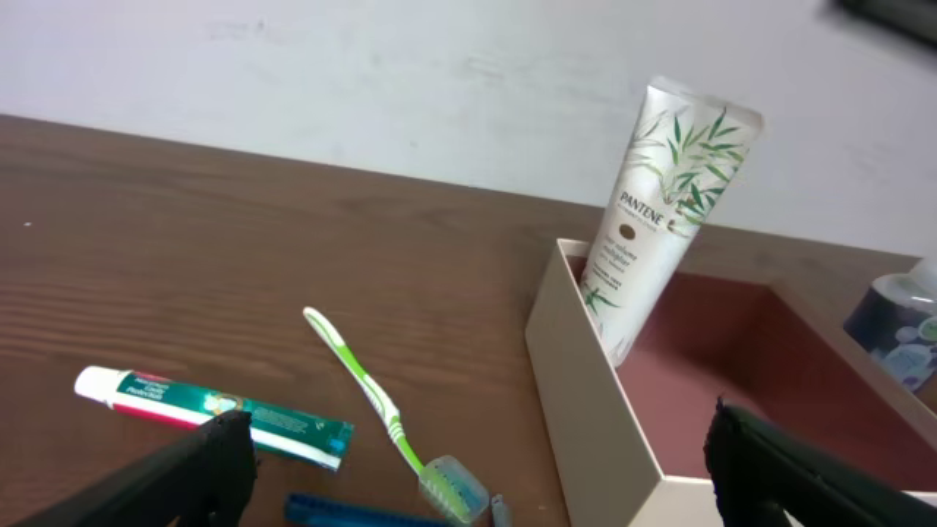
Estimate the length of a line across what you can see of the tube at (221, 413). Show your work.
Actual span ~ 14.8 cm
Edges: (79, 374), (345, 448)
Span in the image = sqrt((345 - 79)**2 + (448 - 374)**2) = 276 px
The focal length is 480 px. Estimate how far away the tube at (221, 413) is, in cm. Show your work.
Distance from the camera = focal length * actual span / span in the image = 480 * 14.8 / 276 = 25.7 cm
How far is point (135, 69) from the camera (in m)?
0.510
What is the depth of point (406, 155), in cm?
59.2
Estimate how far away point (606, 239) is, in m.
0.300
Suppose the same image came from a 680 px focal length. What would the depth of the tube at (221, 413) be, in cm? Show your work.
Distance from the camera = focal length * actual span / span in the image = 680 * 14.8 / 276 = 36.5 cm
